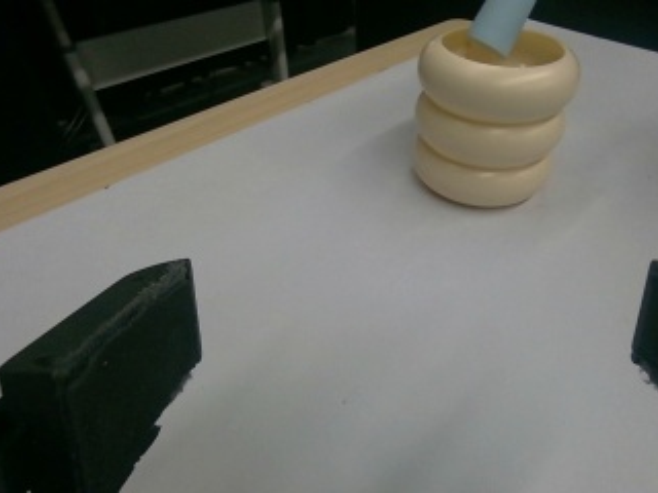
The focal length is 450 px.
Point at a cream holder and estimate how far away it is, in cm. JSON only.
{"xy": [492, 101], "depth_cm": 26.2}
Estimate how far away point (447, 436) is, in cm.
20.2
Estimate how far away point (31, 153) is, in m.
1.256
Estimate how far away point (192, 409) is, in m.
0.209
